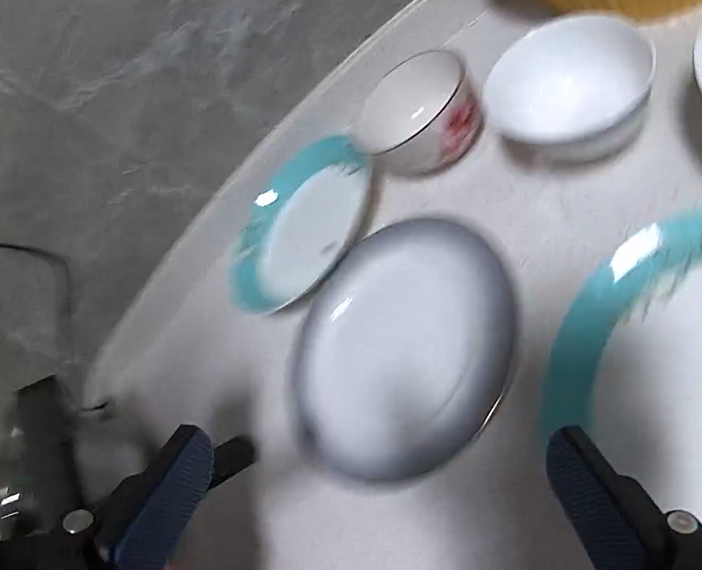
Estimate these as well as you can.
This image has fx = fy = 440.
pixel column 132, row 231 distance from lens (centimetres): 61.4
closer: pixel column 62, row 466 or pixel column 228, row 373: pixel column 62, row 466
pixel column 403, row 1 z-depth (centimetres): 47.2
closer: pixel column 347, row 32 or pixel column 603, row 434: pixel column 603, row 434
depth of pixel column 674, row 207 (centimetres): 21.0
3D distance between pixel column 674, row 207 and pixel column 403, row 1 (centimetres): 42.7
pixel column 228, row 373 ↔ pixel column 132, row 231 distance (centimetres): 29.1
